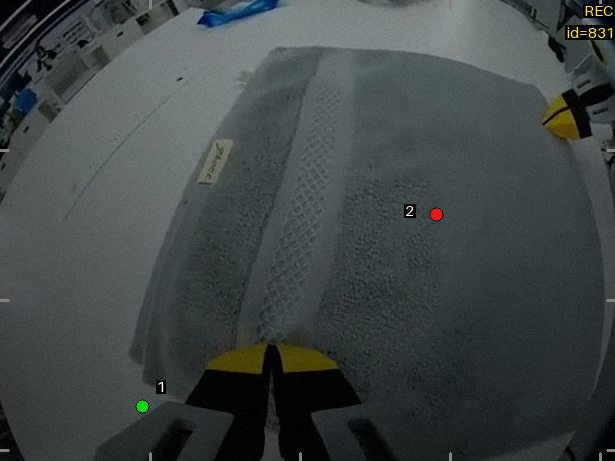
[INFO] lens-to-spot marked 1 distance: 10.7cm.
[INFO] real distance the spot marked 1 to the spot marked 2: 22.5cm.
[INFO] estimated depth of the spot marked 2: 13.3cm.
